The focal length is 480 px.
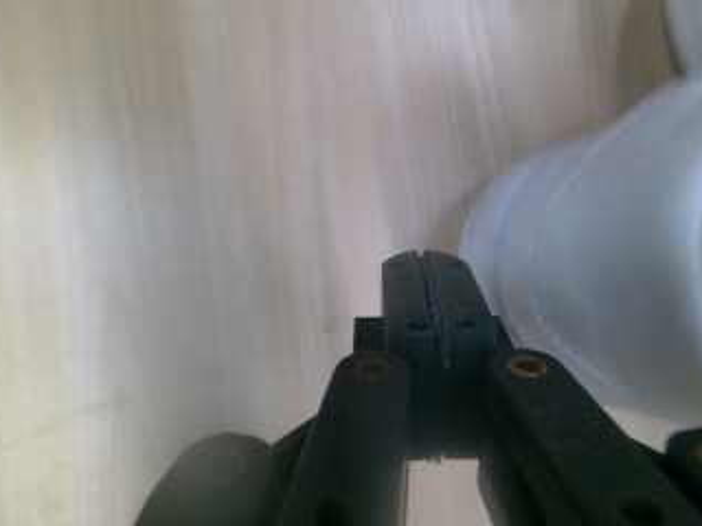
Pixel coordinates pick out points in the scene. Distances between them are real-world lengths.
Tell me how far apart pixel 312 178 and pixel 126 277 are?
8.0cm

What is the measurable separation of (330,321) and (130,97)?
0.115 metres

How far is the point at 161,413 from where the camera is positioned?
184mm

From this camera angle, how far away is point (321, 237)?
18.5cm

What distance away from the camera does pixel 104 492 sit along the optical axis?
0.184 metres

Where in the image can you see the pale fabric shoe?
[659,296]

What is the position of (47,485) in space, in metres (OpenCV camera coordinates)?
(-0.113, 0.083, 0.184)

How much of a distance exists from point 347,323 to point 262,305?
0.109 ft

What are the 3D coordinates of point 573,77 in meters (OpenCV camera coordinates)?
(0.089, -0.074, 0.184)

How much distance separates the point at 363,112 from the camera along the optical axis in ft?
0.608

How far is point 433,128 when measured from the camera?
0.185 metres

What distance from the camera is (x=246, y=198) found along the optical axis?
0.608 feet

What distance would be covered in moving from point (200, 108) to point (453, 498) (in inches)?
7.07

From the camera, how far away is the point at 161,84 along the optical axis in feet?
0.613

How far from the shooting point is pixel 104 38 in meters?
0.188
